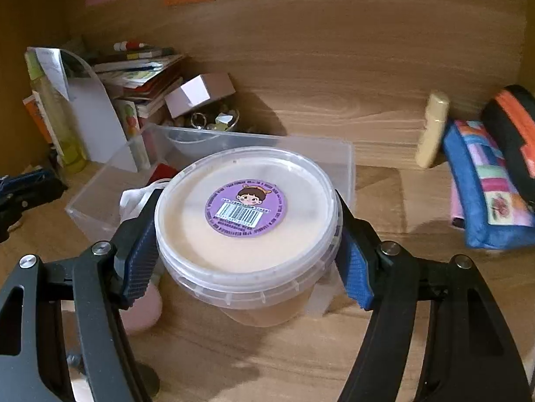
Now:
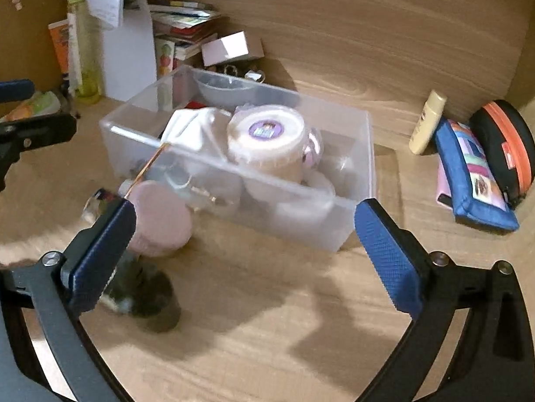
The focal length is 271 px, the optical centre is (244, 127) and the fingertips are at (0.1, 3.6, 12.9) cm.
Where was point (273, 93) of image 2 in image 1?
[241, 139]
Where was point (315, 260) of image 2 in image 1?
[297, 327]
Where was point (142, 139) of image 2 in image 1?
[100, 224]
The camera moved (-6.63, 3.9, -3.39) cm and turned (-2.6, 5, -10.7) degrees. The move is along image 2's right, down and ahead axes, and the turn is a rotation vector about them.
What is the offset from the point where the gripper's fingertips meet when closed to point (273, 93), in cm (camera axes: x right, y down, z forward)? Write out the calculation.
Match in image 1: (241, 139)
Lens distortion: small
Corrected for the turn = (241, 139) rotated by (2.6, -5, 10.7) degrees = (216, 124)
Shift in x = 216 - 273 = -57 px
Pixels from centre = 216 - 244 = -28 px
Depth = (focal length * move right - pixels from centre * move ahead) / shift = (271 * (-6.63) - (-28) * (-3.39)) / (-57) = (-1796.73 - 94.92) / (-57) = -1891.65 / (-57) = 33.2 cm
Right of the camera = (x - centre x) * depth / focal length = (273 - 244) * 33.2 / 271 = 3.6 cm
Down from the camera = (y - centre y) * depth / focal length = (93 - 127) * 33.2 / 271 = -4.2 cm
From the fingertips = (right, down, depth) - fingertips = (3.6, -4.2, 33.2) - (0.1, 3.6, 12.9) = (3.5, -7.8, 20.3) cm
Would closing now pinch that exact spot? no
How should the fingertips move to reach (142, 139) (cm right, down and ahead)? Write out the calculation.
Match in image 1: (100, 224)
Lens distortion: too large to triangulate
Depth ≈ 22.8 cm
Right of the camera ≈ -9.0 cm
Down from the camera ≈ 1.1 cm
From the fingertips = (right, down, depth) - fingertips = (-9.0, 1.1, 22.8) - (0.1, 3.6, 12.9) = (-9.1, -2.5, 9.9) cm
Would closing now pinch that exact spot? no
